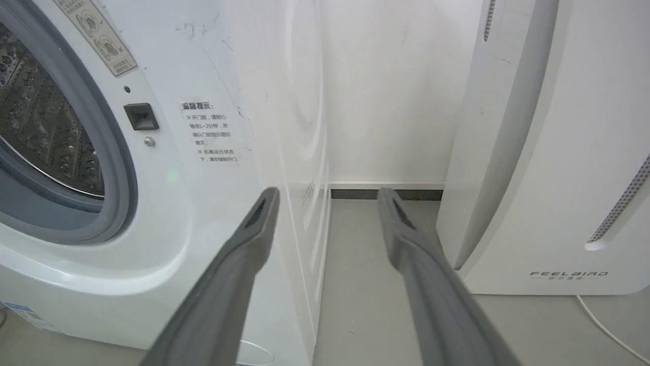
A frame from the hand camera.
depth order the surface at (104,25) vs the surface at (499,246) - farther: The surface at (499,246)
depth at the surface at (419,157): 0.736 metres
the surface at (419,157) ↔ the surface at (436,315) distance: 0.727 metres
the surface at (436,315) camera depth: 0.063 metres
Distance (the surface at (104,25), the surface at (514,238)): 0.581 metres
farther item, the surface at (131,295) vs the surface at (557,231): The surface at (557,231)
